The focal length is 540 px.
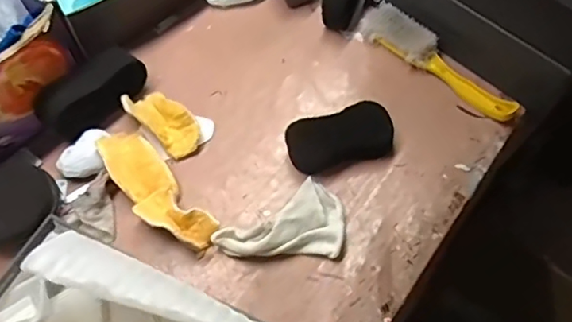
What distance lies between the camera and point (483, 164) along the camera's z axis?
63.5 cm

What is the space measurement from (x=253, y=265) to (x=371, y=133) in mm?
205

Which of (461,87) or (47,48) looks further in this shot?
(461,87)

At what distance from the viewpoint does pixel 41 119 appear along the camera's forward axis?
0.648 m

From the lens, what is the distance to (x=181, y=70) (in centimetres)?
72.4

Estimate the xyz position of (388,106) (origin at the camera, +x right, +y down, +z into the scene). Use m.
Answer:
(0.129, -0.069, 0.670)

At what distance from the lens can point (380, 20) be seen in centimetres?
70.8

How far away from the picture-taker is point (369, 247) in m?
0.590

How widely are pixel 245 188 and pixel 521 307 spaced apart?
23.12 inches

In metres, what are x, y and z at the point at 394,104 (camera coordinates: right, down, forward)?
(0.137, -0.071, 0.672)

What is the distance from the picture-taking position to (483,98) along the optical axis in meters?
0.669

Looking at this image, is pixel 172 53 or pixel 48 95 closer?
pixel 48 95

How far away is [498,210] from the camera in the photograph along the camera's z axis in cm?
126.8

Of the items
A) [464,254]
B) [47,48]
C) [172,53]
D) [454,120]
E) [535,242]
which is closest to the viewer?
[47,48]

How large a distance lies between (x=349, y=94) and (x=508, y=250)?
1.459 feet

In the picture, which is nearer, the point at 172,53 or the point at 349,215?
the point at 349,215

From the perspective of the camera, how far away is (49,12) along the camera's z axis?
1.903 ft

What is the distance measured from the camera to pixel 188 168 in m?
0.648

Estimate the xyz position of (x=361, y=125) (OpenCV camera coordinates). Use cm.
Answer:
(9.1, -4.3, 64.4)

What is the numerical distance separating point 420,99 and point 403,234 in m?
0.184

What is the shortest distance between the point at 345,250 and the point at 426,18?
0.326 meters

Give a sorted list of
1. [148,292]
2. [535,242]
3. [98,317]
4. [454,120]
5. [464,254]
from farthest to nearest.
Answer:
[535,242] > [464,254] > [454,120] > [98,317] > [148,292]

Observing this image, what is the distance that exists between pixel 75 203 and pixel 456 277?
67.7cm
